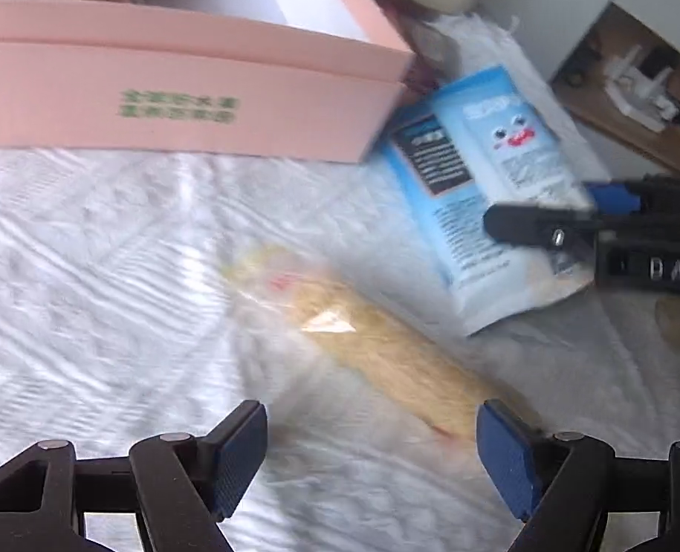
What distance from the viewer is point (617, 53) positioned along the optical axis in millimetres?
1520

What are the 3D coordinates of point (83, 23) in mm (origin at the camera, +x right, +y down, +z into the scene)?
(-92, -89, 167)

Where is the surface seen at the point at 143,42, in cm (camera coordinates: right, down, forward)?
(-7.3, -8.6, 18.4)

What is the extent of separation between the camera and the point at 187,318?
188 mm

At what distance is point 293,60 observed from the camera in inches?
8.51

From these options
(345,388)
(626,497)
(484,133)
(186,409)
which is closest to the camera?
(626,497)

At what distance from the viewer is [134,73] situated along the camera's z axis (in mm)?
192

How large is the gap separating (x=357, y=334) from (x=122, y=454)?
0.297 ft

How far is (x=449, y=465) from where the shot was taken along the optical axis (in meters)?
0.19

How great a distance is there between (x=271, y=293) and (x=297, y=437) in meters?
0.06

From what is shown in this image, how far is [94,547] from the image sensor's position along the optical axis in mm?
63

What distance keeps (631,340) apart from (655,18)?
48.36 inches

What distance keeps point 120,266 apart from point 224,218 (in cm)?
5.1

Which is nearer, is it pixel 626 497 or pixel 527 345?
pixel 626 497

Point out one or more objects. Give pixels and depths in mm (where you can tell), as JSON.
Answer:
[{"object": "blue packet", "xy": [478, 173], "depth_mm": 261}, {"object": "open pink box", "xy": [166, 97], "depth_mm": 207}, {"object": "clear-wrapped beige snack", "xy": [382, 344]}]

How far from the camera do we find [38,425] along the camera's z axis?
14.2 cm

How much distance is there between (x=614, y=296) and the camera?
315mm
